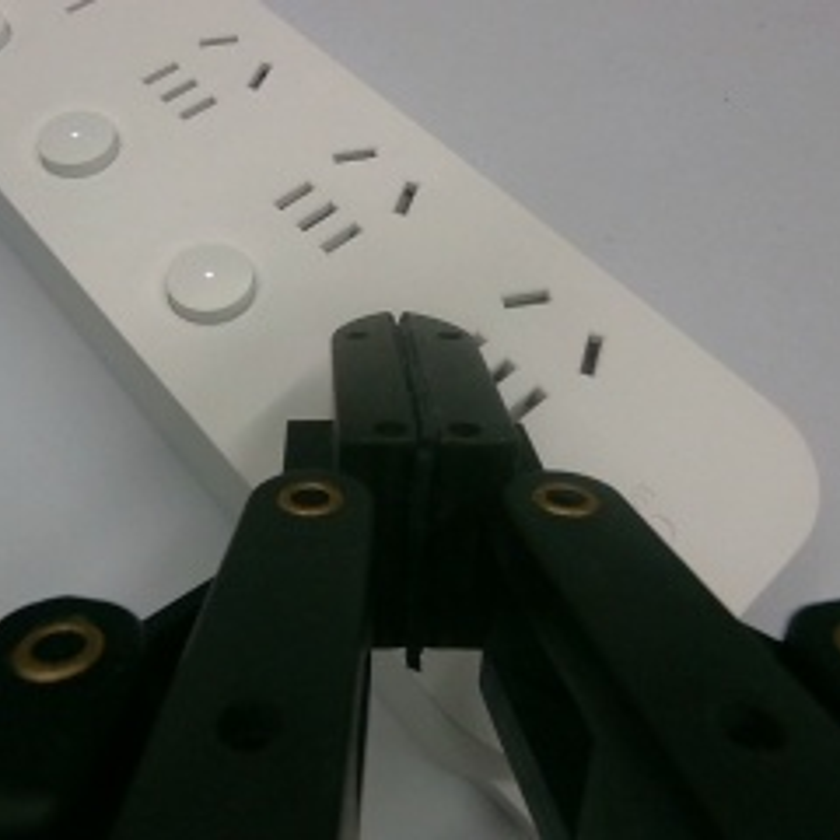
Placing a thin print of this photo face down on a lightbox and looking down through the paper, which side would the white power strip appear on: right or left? right
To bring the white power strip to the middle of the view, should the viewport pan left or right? left
